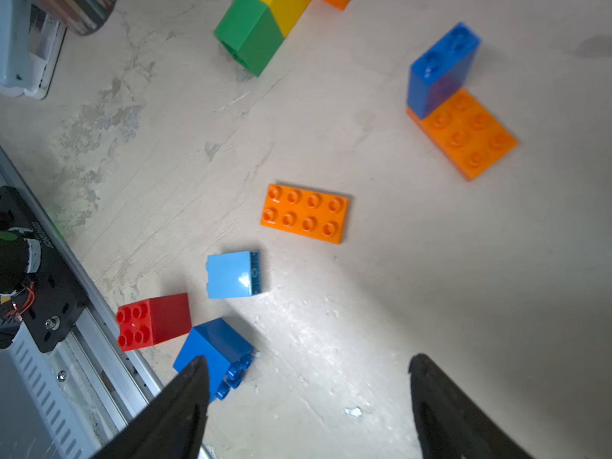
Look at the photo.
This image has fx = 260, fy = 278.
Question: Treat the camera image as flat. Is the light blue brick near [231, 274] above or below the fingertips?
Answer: Above.

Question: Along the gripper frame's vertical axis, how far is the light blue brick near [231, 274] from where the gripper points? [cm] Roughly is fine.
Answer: 3 cm down.

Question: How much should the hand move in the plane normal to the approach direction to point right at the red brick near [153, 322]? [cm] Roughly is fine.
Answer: 12 cm to the left, 6 cm down.

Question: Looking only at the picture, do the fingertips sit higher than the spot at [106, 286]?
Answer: No.

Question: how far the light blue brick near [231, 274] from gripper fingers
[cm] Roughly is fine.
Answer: Around 12 cm.

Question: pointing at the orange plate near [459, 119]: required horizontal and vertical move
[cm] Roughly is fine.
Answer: 9 cm to the right, 7 cm up.

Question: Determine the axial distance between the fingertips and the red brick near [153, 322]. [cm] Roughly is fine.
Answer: Around 8 cm.

